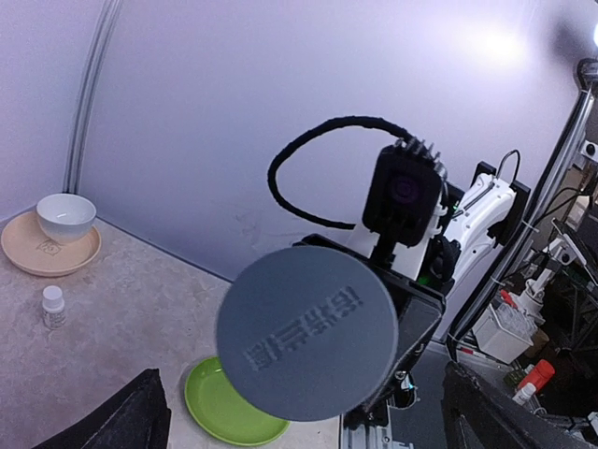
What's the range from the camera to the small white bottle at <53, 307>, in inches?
14
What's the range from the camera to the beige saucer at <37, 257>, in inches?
18
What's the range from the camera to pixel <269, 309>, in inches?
4
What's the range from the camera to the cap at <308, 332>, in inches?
3
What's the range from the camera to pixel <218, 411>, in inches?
15
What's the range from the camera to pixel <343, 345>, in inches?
3
